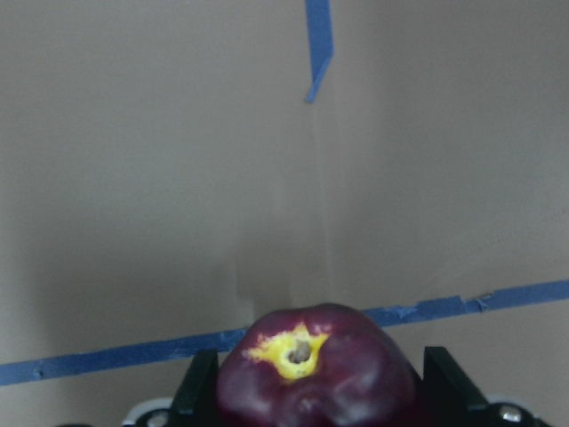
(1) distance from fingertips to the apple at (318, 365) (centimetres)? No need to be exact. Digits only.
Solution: 2
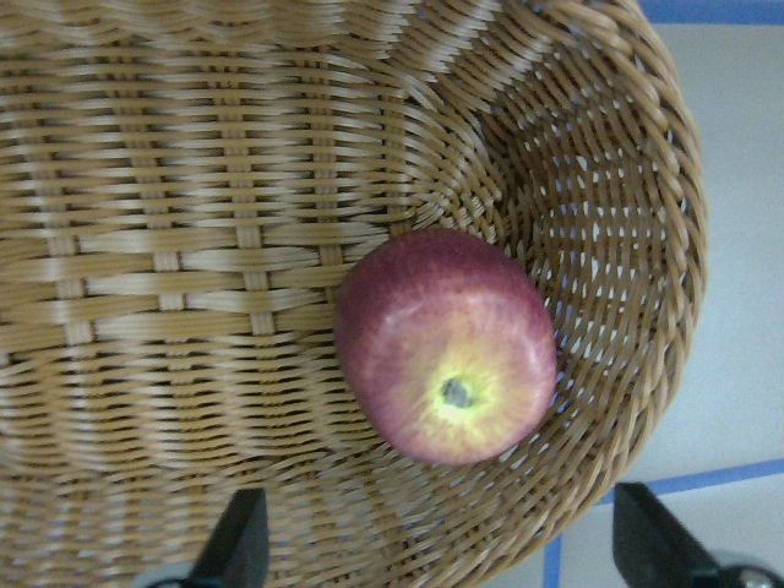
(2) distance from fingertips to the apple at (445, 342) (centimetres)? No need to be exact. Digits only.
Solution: 5
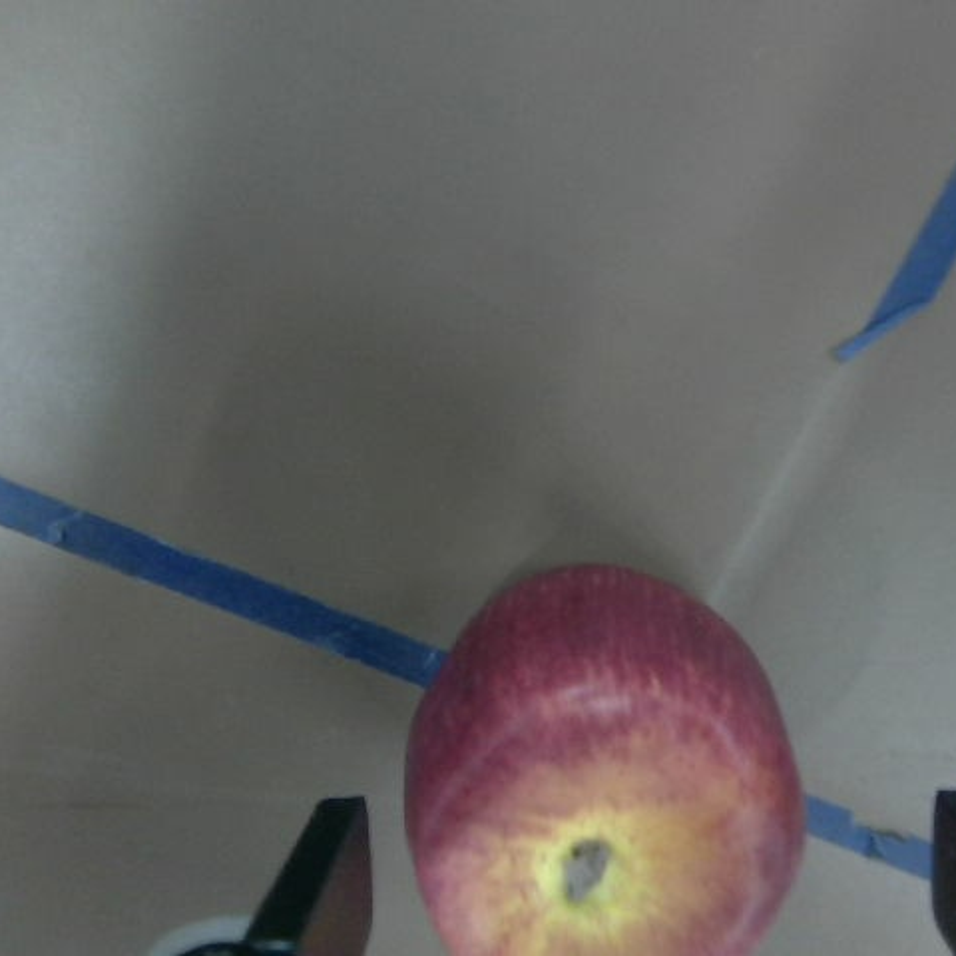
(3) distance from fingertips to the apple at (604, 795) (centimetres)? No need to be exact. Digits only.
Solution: 2
